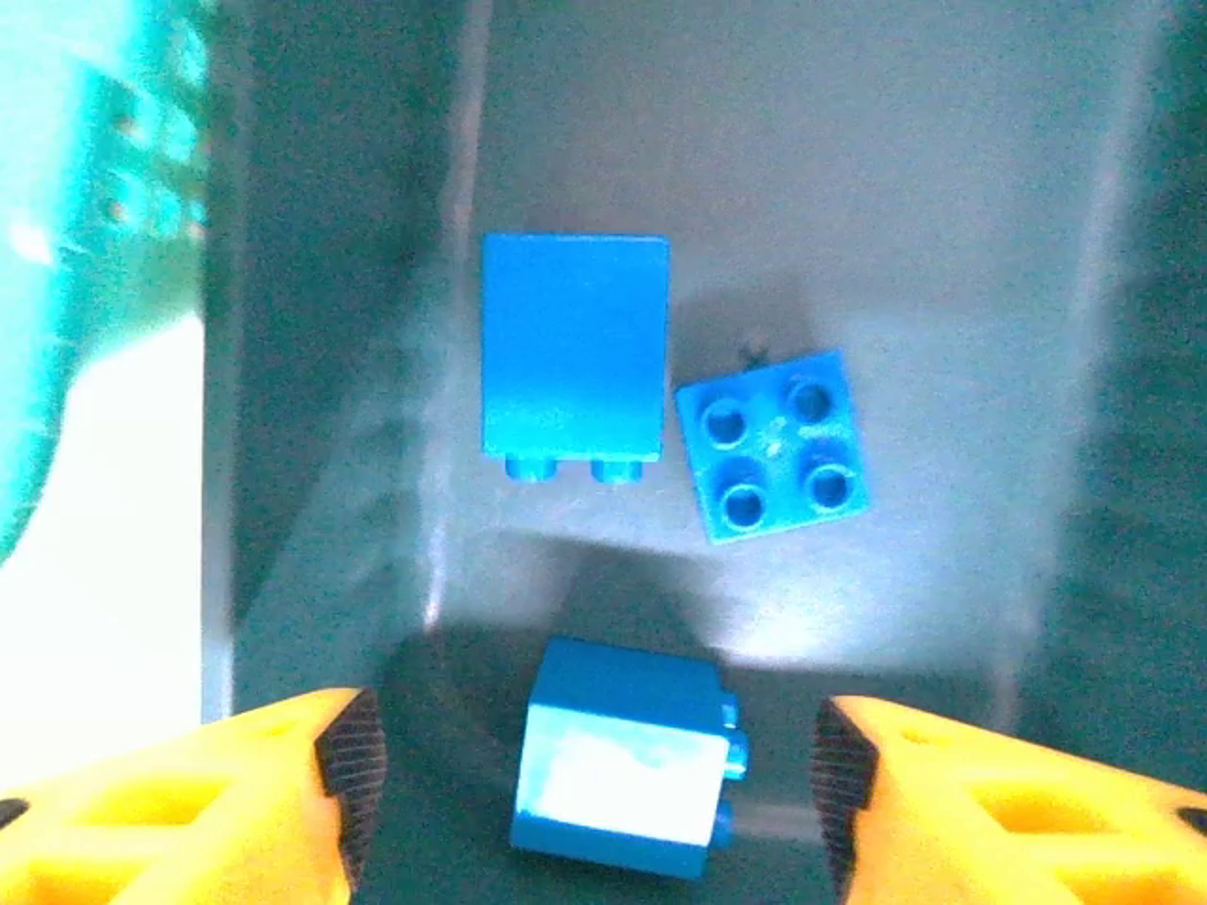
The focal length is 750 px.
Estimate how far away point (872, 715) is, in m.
0.082
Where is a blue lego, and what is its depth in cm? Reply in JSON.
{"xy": [634, 740], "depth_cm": 14.0}
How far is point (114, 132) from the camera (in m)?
0.062
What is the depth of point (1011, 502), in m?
0.157
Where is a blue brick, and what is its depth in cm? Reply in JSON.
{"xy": [768, 432], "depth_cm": 14.1}
